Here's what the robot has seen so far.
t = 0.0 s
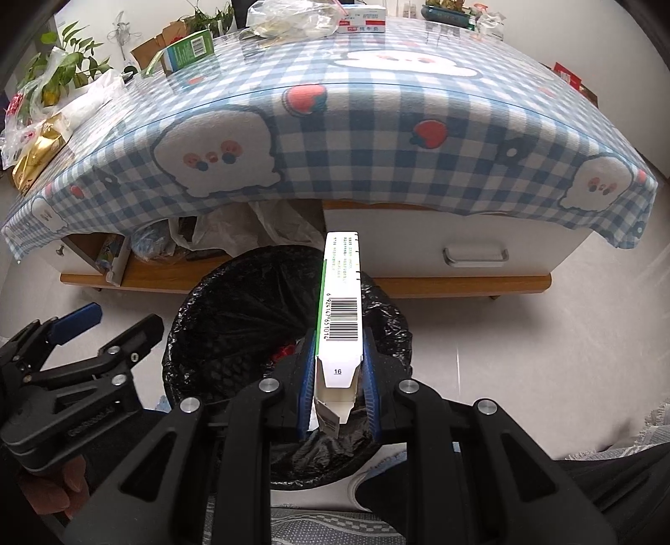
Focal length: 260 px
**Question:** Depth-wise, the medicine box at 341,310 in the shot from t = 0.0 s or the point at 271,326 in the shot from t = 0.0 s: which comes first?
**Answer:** The medicine box at 341,310 in the shot from t = 0.0 s sits closer.

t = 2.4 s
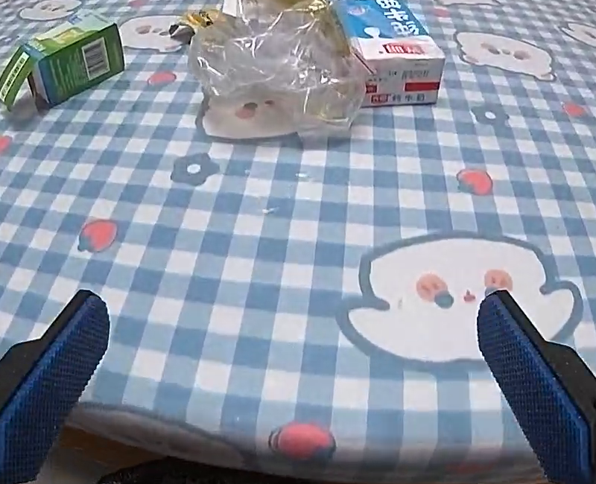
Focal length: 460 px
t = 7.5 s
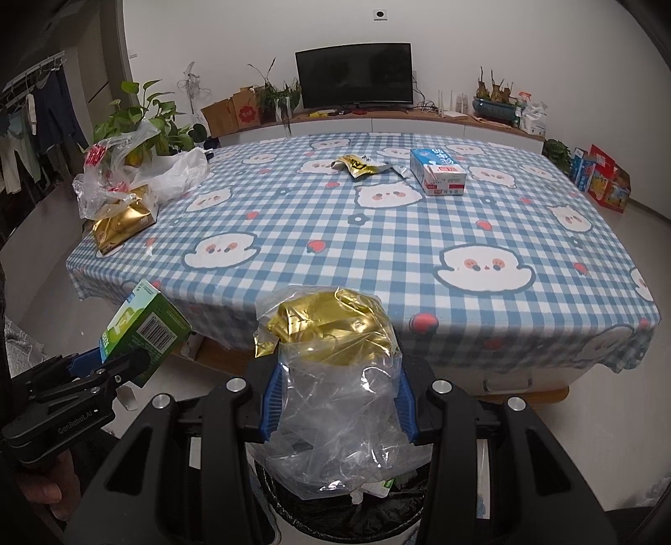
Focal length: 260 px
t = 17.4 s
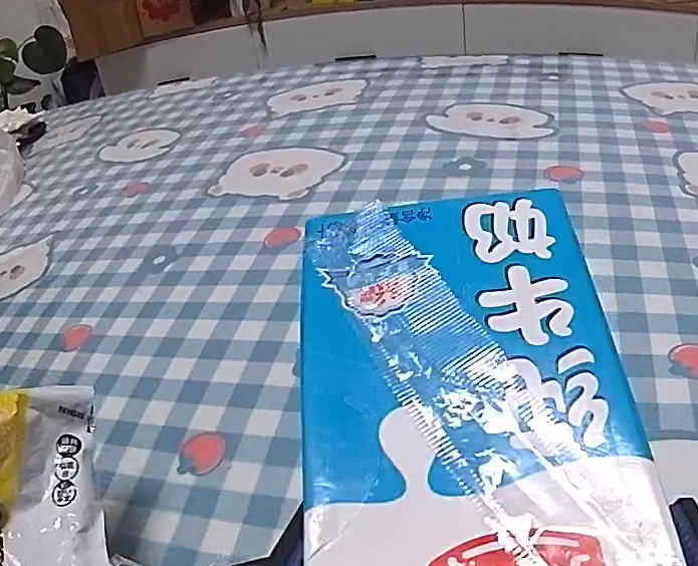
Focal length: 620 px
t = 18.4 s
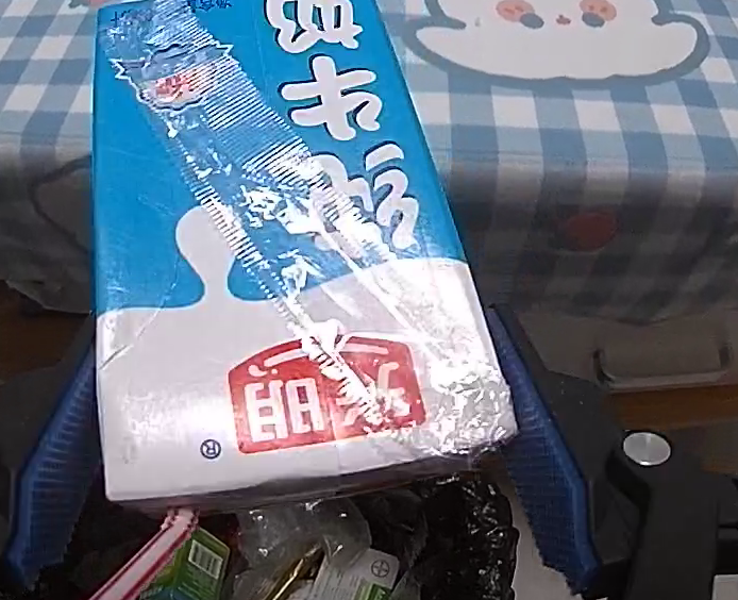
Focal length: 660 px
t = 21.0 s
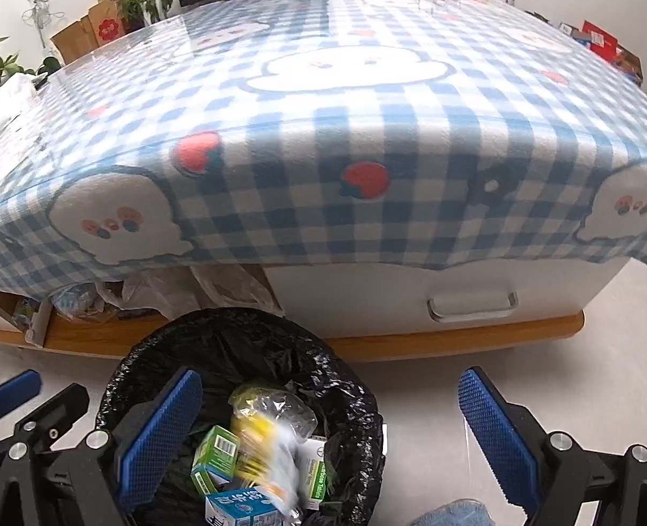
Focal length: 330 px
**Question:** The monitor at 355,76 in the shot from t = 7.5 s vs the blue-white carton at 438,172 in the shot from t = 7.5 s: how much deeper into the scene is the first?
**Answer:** About 36.6 inches further away.

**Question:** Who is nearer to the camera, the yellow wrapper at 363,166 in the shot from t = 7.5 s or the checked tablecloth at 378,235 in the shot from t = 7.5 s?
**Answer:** The nearer one is the checked tablecloth.

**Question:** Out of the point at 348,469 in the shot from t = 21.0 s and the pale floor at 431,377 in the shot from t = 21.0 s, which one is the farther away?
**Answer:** I'd go with the pale floor at 431,377 in the shot from t = 21.0 s.

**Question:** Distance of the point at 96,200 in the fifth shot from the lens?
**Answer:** I'd estimate 4.3 inches.

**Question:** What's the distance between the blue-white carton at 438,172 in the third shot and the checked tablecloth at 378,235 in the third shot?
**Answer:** I get 5.8 inches.

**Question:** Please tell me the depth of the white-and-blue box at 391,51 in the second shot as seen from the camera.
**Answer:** Roughly 11.5 inches.

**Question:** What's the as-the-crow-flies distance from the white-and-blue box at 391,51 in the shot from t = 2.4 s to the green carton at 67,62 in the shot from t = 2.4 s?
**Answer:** About 9.7 inches, straight-line.

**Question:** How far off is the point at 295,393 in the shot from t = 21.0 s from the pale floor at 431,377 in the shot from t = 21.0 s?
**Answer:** About 10.0 inches.

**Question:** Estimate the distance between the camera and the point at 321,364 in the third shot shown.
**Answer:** It's about 3.4 inches away.

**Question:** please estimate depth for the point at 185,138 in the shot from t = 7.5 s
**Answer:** Roughly 24.0 inches.

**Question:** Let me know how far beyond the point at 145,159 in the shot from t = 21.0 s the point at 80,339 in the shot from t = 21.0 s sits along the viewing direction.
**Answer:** Around 11.1 inches deeper.

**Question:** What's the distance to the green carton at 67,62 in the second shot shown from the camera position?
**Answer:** That's 12.0 inches.

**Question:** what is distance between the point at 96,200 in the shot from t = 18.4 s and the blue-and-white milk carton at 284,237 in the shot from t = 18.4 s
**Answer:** 1.4 inches

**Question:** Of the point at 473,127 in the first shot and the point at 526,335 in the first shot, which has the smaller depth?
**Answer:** The point at 473,127 in the first shot, I think.

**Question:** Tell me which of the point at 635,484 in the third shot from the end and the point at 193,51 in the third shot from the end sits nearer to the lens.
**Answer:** The point at 635,484 in the third shot from the end is closer to the camera.

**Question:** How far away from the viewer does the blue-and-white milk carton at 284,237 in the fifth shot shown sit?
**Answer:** Looks like 4.3 inches.

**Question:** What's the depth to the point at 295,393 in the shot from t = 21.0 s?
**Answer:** 14.9 inches, roughly.

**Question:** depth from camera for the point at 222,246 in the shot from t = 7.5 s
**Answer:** The depth is 13.1 inches.

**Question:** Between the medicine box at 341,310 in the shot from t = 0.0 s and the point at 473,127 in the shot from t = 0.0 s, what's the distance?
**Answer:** Roughly 5.4 inches.

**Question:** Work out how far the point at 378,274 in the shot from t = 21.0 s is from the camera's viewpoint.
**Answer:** About 11.1 inches.

